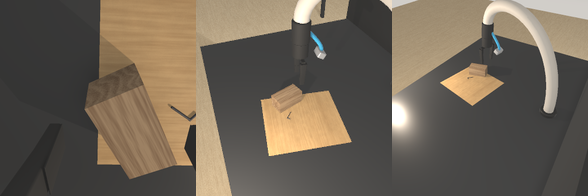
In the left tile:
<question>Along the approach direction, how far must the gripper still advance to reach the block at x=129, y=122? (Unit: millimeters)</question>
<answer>56 millimeters</answer>
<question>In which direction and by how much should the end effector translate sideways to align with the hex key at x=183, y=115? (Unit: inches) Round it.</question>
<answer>4 inches to the right</answer>
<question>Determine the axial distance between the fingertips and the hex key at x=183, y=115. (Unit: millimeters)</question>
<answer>113 millimeters</answer>
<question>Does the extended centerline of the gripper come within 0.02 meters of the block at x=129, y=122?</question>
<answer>no</answer>
